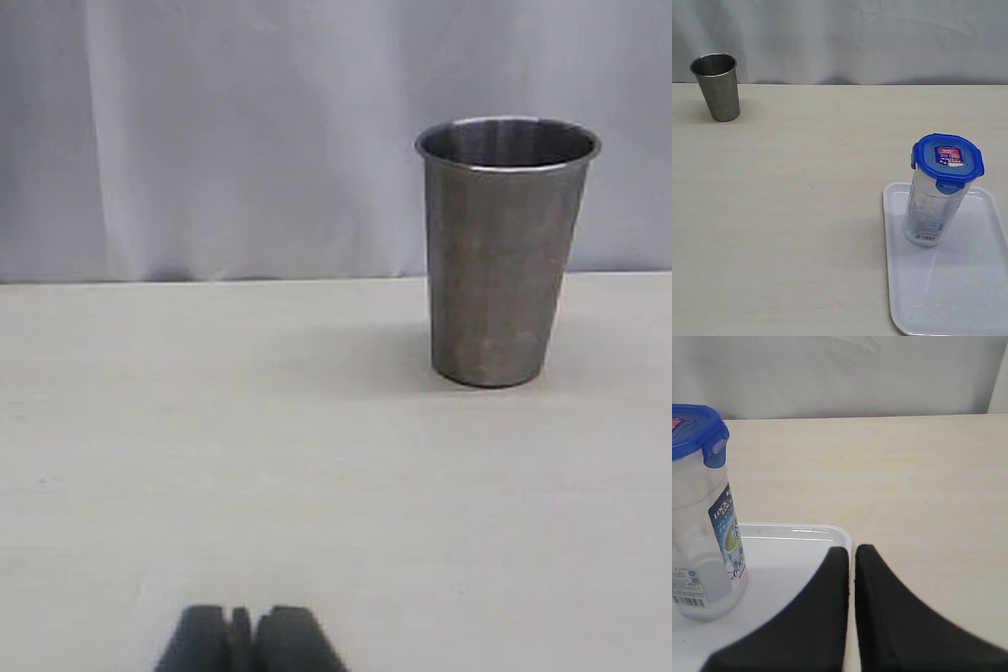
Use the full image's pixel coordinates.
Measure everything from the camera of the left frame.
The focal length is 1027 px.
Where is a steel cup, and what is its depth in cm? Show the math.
Position in the image: (505, 248)
Edge pixels: (508, 118), (508, 386)
Size in pixels = 386 - 118 = 268 px
Actual size ≈ 14.1 cm
Distance from the camera = focal length × actual size / size in pixels = 1027 × 14.1 / 268 = 54.0 cm
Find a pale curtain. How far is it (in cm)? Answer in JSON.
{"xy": [227, 124], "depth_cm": 63.3}
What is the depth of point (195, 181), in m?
0.652
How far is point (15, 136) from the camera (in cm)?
64.0
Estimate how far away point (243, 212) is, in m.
0.662
